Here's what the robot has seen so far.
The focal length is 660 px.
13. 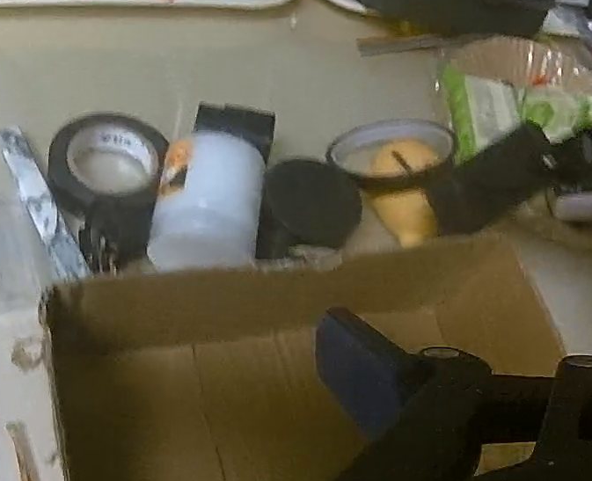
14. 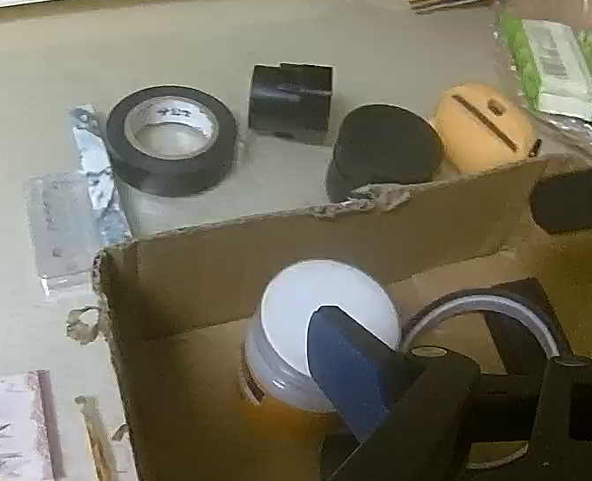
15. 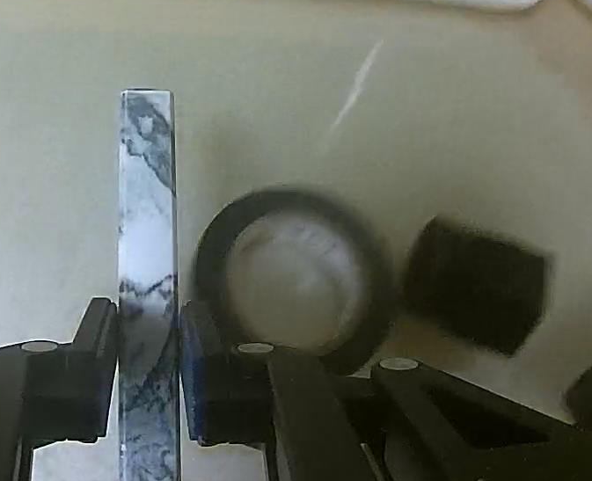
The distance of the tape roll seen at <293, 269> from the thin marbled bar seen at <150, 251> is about 8.6 centimeters.
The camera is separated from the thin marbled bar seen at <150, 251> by 15.5 centimeters.
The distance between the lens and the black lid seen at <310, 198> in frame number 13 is 35.0 centimeters.
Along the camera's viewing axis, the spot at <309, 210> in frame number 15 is 23.3 centimeters out.
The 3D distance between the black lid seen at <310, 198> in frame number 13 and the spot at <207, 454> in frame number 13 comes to 14.3 centimeters.
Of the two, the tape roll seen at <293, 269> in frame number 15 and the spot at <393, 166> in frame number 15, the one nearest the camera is the tape roll seen at <293, 269> in frame number 15.
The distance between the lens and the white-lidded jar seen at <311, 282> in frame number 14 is 24.0 centimeters.
